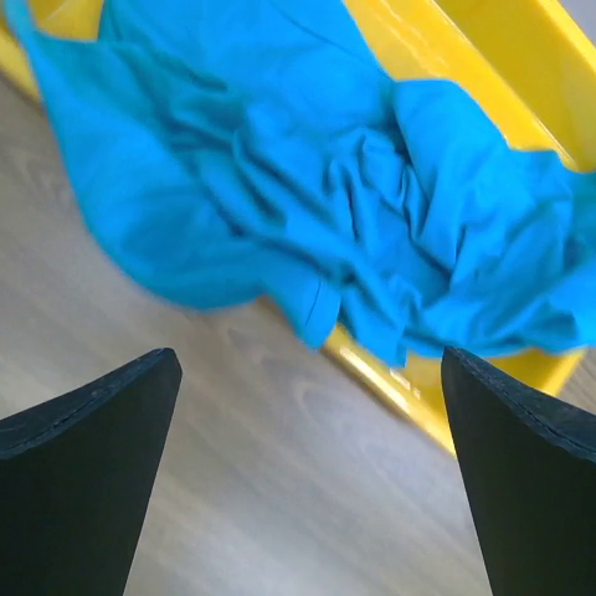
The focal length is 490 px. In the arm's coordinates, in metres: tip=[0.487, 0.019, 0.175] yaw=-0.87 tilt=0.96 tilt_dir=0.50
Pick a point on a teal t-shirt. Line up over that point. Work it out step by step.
Teal t-shirt: at (364, 212)
Spot straight below the gripper: (248, 342)
Error right in the image ≈ 0.052 m
Error up in the image ≈ 0.069 m
Image right, in the arm's axes = (cos(yaw), sin(yaw)) = (cos(-0.87), sin(-0.87)) = (0.645, -0.764)
Image up, in the arm's axes = (-sin(yaw), cos(yaw)) = (0.764, 0.645)
Move = error right × image right + error up × image up = 0.052 × (0.645, -0.764) + 0.069 × (0.764, 0.645) = (0.086, 0.005) m
Goal = tip + move = (0.487, 0.019) + (0.086, 0.005) = (0.573, 0.024) m
Distance to move = √(0.086² + 0.005²) = 0.086 m
Lined up to begin with (within 0.02 m)? 0.086 ≥ 0.02, so no
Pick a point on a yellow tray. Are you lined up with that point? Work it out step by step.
Yellow tray: at (524, 73)
Spot straight below the gripper: (248, 342)
Error right in the image ≈ 0.183 m
Error up in the image ≈ 0.182 m
Image right, in the arm's axes = (cos(yaw), sin(yaw)) = (cos(-0.87), sin(-0.87)) = (0.645, -0.764)
Image up, in the arm's axes = (-sin(yaw), cos(yaw)) = (0.764, 0.645)
Move = error right × image right + error up × image up = 0.183 × (0.645, -0.764) + 0.182 × (0.764, 0.645) = (0.257, -0.022) m
Goal = tip + move = (0.487, 0.019) + (0.257, -0.022) = (0.744, -0.003) m
Distance to move = √(0.257² + (-0.022)²) = 0.258 m
Lined up (within 0.02 m)? 0.258 ≥ 0.02, so no
